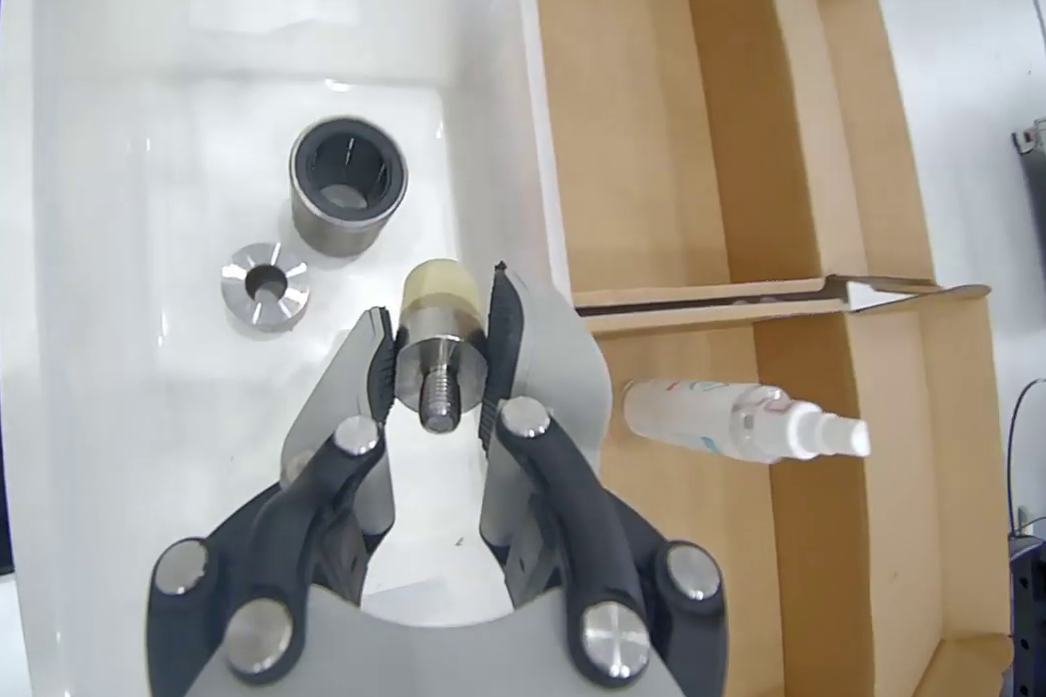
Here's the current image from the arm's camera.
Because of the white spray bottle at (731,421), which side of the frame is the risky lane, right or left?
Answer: right
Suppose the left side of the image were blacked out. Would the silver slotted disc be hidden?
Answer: yes
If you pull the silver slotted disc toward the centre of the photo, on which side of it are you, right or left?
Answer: right
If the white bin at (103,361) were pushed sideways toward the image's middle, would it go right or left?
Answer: right
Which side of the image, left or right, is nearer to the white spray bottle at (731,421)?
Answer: right
